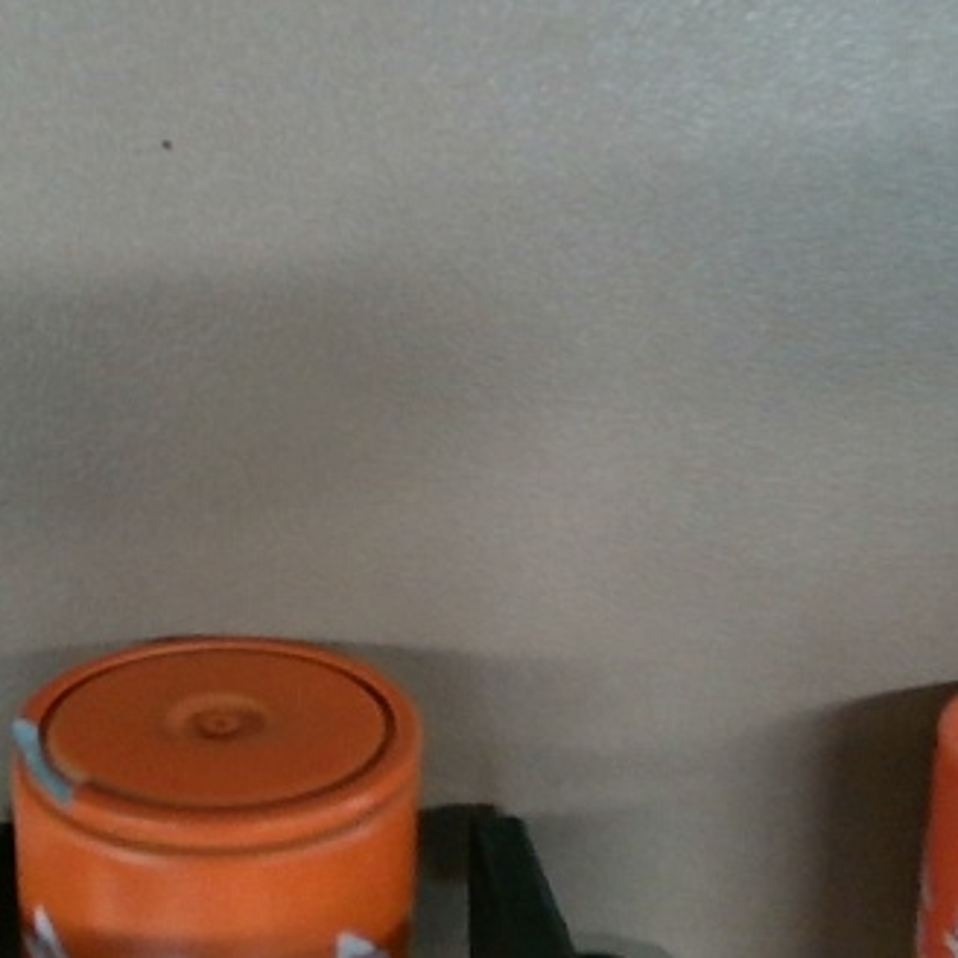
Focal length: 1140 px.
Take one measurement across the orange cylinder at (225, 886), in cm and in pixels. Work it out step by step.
Physical size ~ 4.4 cm
Edges: (16, 886), (413, 886)
Size in the image = 413 - 16 = 397 px
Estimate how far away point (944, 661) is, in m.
0.15
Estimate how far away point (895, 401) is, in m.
0.14
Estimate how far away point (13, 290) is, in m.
0.14
